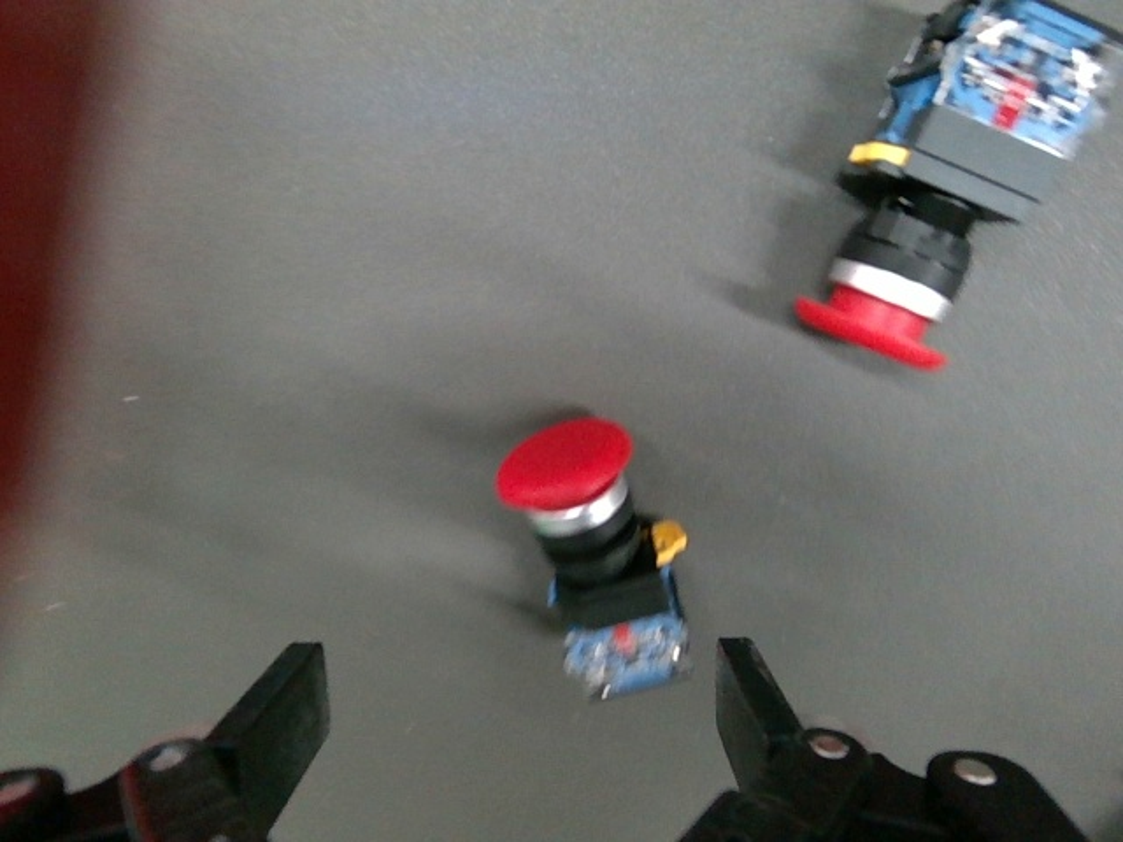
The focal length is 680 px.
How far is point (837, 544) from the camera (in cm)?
21.4
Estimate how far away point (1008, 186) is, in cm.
14.7
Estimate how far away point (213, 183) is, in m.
0.18
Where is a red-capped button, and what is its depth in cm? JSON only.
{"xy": [567, 463], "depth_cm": 17.9}
